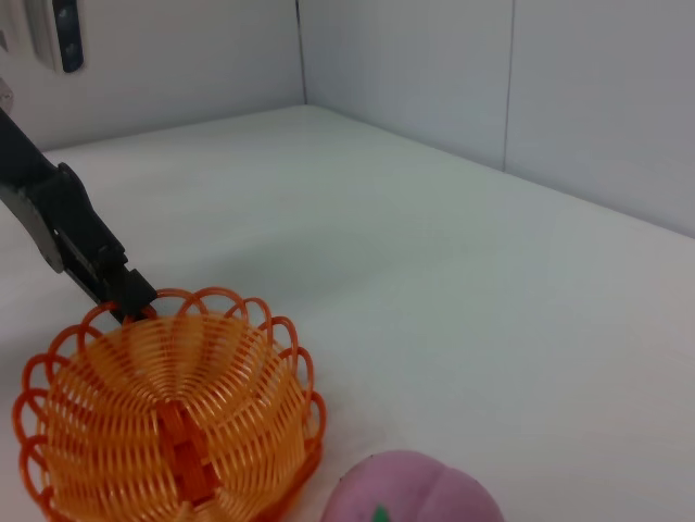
Q: I'd like the distance from the camera to the point at <10, 357>. In centimeters, please. Return JSON.
A: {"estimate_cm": 39.8}
Q: I'd like the distance from the camera to the point at <571, 97>. In centimeters, please. Return JSON.
A: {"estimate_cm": 56.7}
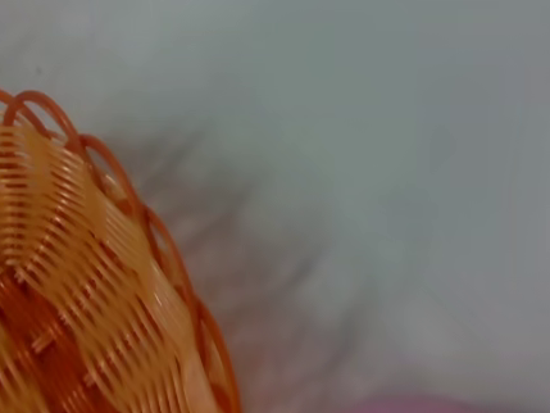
Q: I'd like the distance from the camera to the point at <80, 396>. In centimeters, please. Return JSON.
A: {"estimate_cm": 24.6}
Q: I'd like the distance from the camera to the point at <218, 185>. In centimeters, please. Return JSON.
A: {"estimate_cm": 25.8}
